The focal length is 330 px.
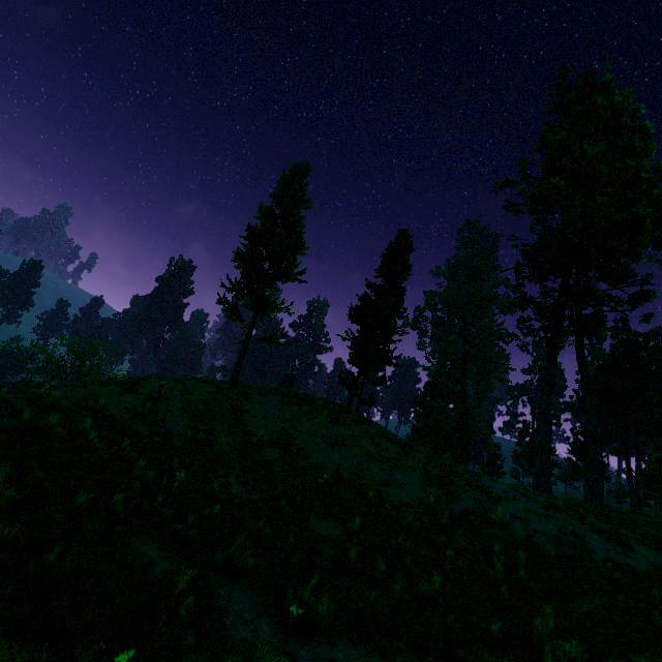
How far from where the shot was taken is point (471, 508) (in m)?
11.9

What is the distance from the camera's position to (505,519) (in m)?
12.1

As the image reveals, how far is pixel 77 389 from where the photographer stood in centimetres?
1315

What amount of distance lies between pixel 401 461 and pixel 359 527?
6731 millimetres

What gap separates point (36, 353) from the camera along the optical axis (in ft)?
252

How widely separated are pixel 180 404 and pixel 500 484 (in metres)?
16.6

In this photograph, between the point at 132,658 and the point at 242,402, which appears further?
the point at 242,402

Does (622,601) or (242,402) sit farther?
(242,402)

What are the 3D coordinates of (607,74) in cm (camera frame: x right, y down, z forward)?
(2591, -2398, 3100)

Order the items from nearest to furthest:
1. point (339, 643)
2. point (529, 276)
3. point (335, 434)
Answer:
point (339, 643) → point (335, 434) → point (529, 276)

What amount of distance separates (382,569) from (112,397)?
11.5 m

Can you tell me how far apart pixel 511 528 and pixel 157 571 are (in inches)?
474

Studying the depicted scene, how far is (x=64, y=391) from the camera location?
501 inches

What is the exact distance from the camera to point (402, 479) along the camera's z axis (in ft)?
47.3

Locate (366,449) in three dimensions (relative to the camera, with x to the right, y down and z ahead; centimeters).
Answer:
(178, 589, 1647)

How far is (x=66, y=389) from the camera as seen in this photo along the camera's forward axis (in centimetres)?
1323

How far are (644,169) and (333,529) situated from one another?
120 feet

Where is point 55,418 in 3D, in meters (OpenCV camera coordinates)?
(-6.29, 1.99, 7.55)

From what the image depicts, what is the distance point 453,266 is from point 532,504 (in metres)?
64.4

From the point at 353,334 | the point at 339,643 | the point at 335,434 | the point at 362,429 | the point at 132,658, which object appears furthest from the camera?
the point at 353,334

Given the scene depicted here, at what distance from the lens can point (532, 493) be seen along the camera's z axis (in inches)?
690

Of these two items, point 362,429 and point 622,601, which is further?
point 362,429

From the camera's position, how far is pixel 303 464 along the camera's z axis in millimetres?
13539
